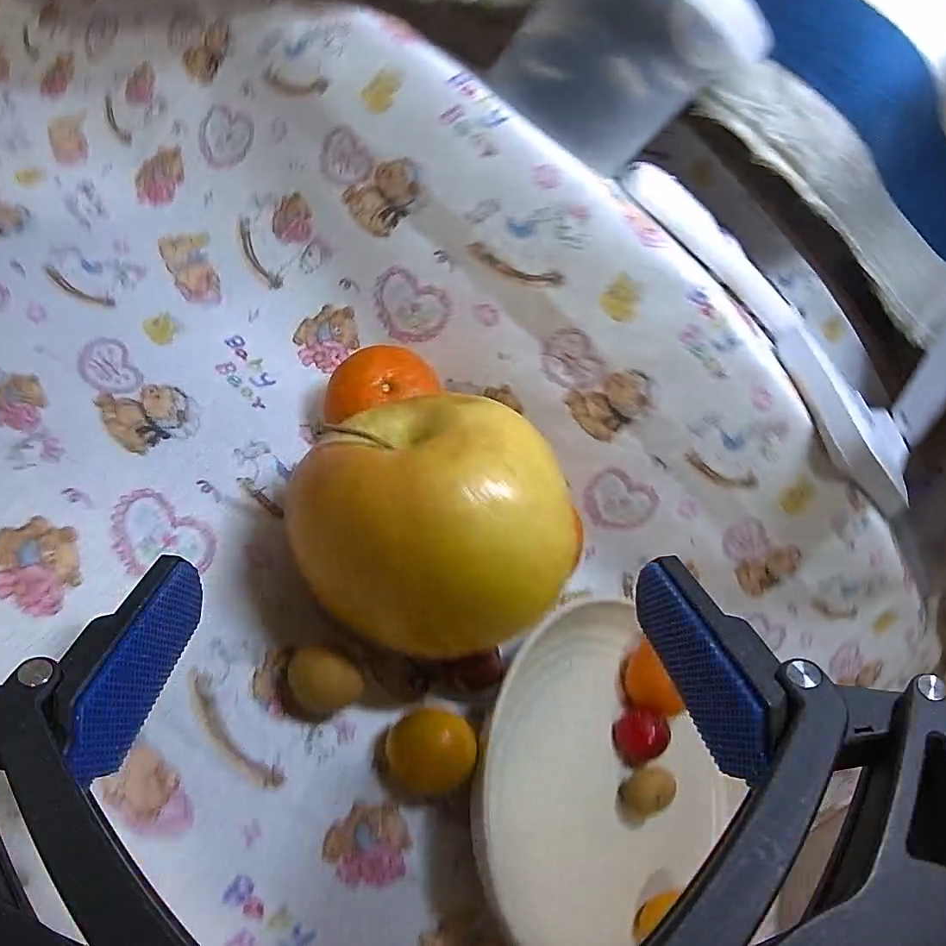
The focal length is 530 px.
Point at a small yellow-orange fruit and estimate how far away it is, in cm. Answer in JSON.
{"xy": [430, 750], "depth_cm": 13.5}
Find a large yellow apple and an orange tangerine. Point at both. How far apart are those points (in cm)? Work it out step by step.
Large yellow apple: pixel (430, 523), depth ≈ 12.8 cm
Orange tangerine: pixel (379, 384), depth ≈ 21.0 cm
Gap across the image ≈ 4.2 cm
Depth gap = 21.0 - 12.8 = 8.2 cm
Straight-line distance = sqrt(gap across the image^2 + depth gap^2) = sqrt(4.2^2 + 8.2^2) = 9.2 cm
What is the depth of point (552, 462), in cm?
15.9
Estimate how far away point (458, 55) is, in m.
0.225
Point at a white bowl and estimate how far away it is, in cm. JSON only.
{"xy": [548, 729], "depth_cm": 18.3}
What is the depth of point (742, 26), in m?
0.140
